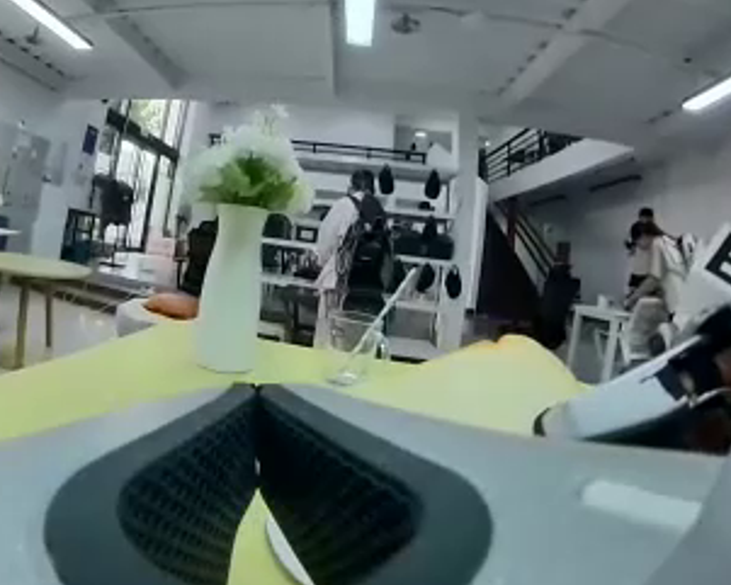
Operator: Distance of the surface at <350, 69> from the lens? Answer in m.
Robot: It's 3.412 metres away.
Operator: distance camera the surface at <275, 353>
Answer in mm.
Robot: It's about 602 millimetres away.
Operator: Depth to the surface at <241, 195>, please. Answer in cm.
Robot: 45.7 centimetres or so.
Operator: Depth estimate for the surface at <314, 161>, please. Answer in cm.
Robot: Close to 339.8 centimetres.
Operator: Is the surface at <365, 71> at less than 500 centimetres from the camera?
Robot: yes
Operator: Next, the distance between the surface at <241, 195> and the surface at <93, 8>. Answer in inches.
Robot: Roughly 124.6 inches in a straight line.
